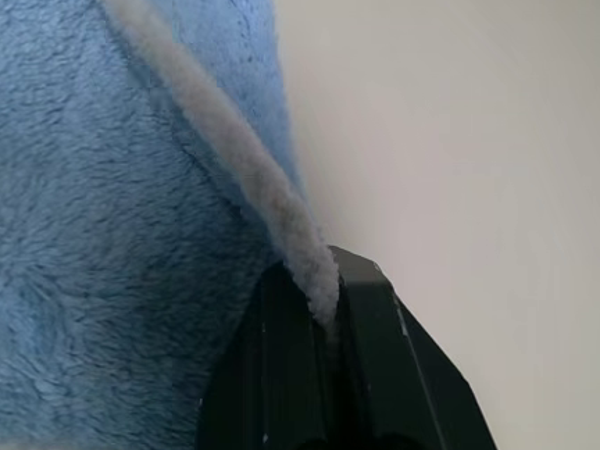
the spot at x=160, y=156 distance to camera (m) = 0.090
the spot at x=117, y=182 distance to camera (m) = 0.086
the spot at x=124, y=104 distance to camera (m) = 0.090
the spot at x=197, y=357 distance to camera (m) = 0.082
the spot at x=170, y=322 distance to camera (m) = 0.082
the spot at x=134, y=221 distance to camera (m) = 0.085
